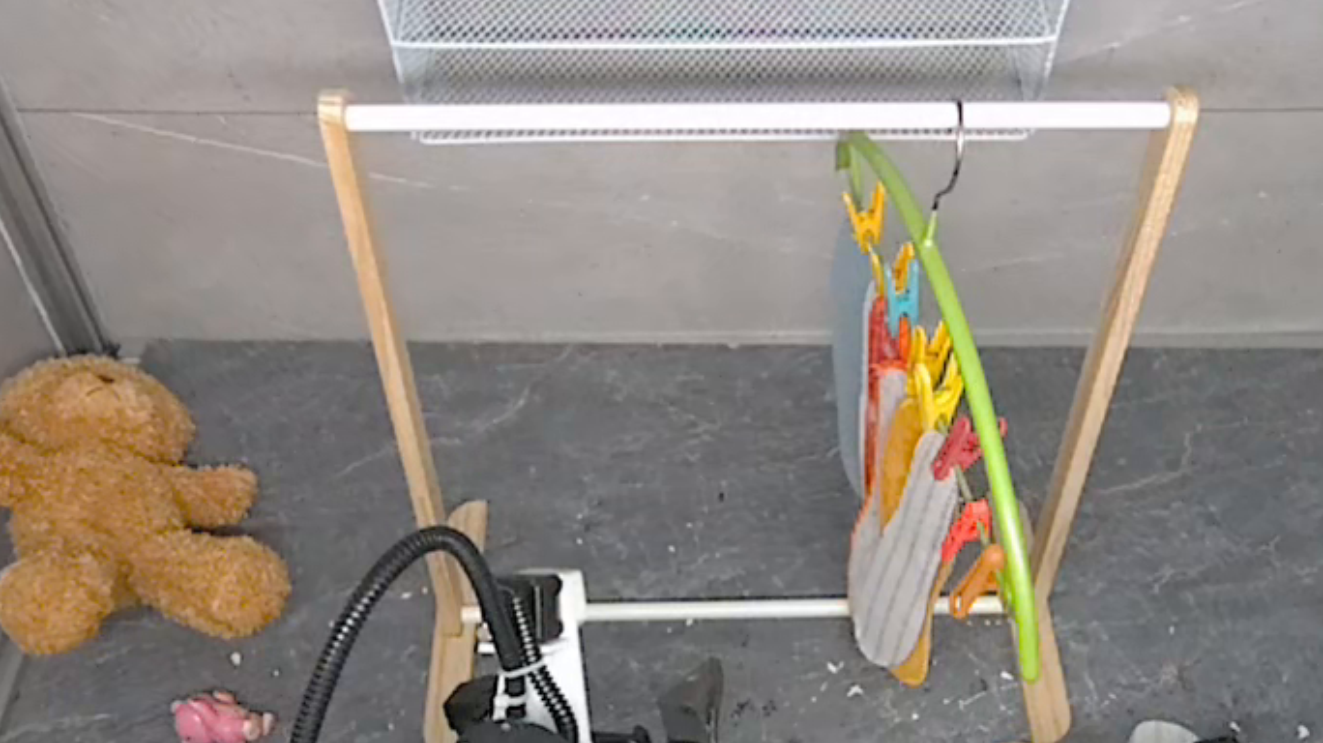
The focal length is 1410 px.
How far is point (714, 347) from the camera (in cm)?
123.5
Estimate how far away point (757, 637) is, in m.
1.05
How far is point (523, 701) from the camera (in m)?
0.66
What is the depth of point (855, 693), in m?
1.02
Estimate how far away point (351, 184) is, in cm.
72.2
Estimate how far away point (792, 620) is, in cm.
104.9
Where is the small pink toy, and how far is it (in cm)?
(213, 720), 96.5 cm
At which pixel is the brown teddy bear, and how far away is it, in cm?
(128, 521), 102.5 cm
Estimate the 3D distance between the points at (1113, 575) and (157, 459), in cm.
74.7
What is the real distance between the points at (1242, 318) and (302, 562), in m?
0.83
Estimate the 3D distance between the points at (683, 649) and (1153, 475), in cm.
41.6
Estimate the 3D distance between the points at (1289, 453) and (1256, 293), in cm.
15.7
